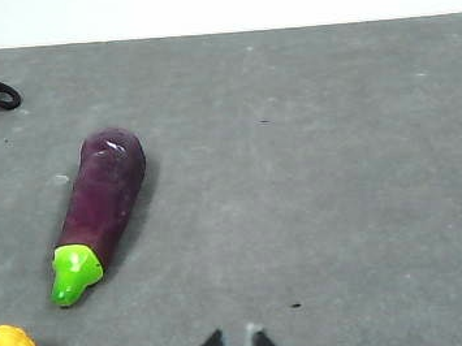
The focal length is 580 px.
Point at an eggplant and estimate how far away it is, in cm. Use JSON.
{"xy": [112, 160], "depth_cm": 38.1}
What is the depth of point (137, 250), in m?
0.363
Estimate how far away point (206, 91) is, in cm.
57.6
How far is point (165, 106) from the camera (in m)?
0.552
